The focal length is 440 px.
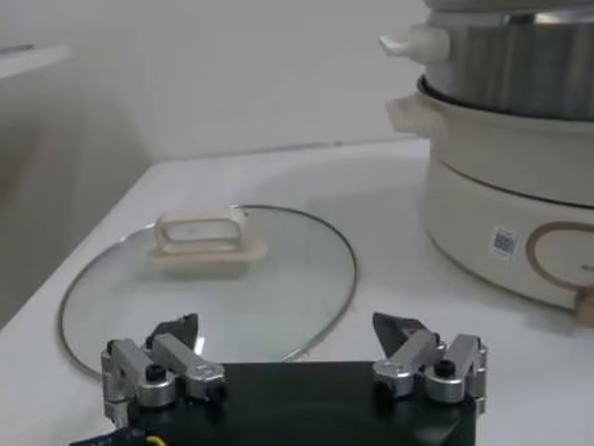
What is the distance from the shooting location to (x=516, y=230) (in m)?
0.33

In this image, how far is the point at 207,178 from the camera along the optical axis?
0.66 metres

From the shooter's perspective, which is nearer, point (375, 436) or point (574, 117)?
point (375, 436)

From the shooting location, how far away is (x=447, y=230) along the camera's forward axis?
15.54 inches

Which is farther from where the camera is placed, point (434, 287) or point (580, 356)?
point (434, 287)

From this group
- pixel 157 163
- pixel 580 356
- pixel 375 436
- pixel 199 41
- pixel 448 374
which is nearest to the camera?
pixel 375 436

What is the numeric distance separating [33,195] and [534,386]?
836 millimetres

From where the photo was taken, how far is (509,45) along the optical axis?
0.28 meters

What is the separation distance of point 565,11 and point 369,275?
24.3cm

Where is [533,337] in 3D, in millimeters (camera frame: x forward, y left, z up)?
(325, -169, -82)

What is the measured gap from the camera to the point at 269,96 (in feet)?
2.30

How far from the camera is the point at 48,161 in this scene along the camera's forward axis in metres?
0.76

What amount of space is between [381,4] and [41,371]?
622 millimetres

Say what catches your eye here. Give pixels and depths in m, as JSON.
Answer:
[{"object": "cover", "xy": [208, 283], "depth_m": 0.415}]

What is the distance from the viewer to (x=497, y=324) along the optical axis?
34.0cm

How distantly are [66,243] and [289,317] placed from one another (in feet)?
2.14

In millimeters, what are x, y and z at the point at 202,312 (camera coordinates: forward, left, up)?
(379, 84, -78)

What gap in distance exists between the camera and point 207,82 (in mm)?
693
